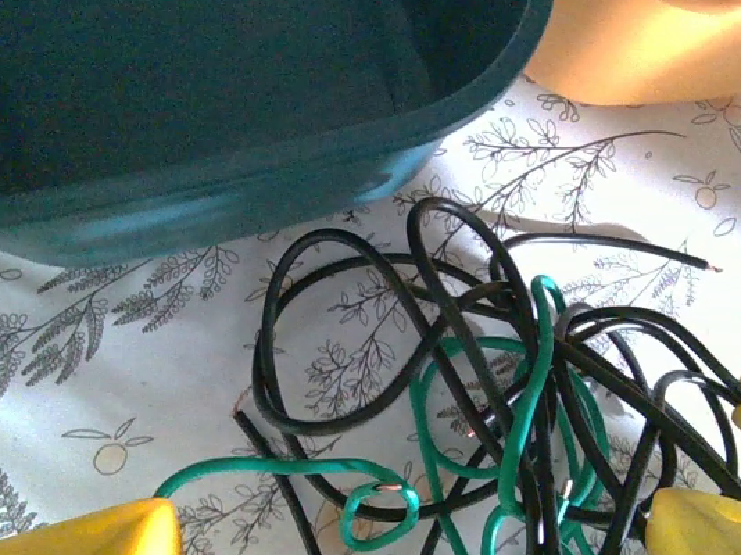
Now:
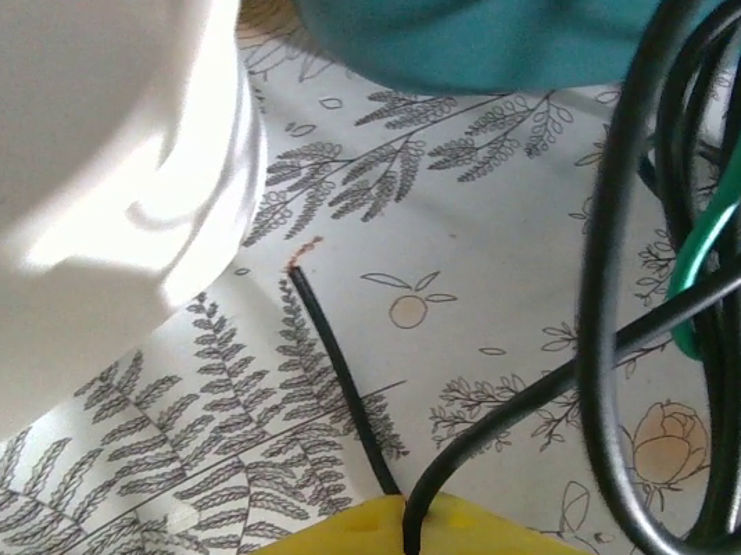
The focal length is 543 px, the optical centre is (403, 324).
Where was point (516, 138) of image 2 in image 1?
[191, 284]
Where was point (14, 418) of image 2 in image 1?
out of view
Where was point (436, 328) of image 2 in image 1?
[137, 468]
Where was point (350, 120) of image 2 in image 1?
[32, 288]
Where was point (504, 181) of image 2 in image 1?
[184, 325]
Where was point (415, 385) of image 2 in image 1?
hidden
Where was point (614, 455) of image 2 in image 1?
moved
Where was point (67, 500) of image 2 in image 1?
out of view
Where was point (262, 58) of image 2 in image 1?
out of view
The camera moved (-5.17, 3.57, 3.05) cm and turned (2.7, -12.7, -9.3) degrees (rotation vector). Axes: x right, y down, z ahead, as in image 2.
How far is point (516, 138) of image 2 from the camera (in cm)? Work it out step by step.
Match in image 1: (191, 284)
Lens distortion: small
With the camera's turn undone = (191, 284) rotated by (-2.7, 12.7, 9.3) degrees = (327, 289)
Parallax in x = 327 − 516 = -189 px
Pixels from centre = 327 − 403 = -76 px
Depth = (focal length × move right − pixels from centre × move ahead) ÷ parallax = (543 × (-5.17) − (-76) × 3.05) ÷ (-189) = (-2807.31 − (-231.8)) ÷ (-189) = -2575.51 ÷ (-189) = 13.6 cm
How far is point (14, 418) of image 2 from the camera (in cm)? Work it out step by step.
Match in image 1: out of view, so can't triangulate
Depth ≈ 12.0 cm
